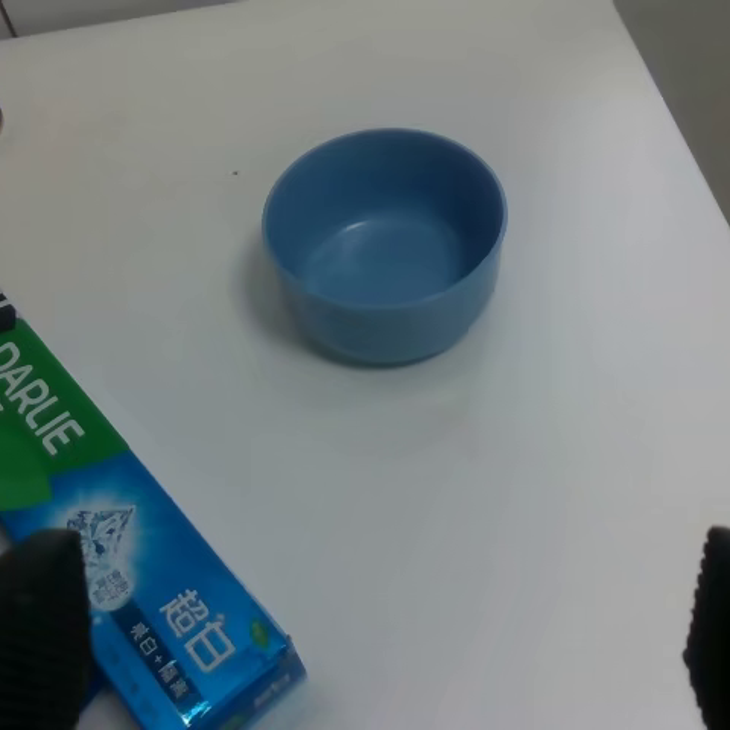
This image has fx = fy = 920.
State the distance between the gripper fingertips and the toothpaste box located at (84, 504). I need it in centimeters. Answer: 29.2 cm.
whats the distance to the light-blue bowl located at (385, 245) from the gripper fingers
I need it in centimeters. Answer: 38.9 cm.
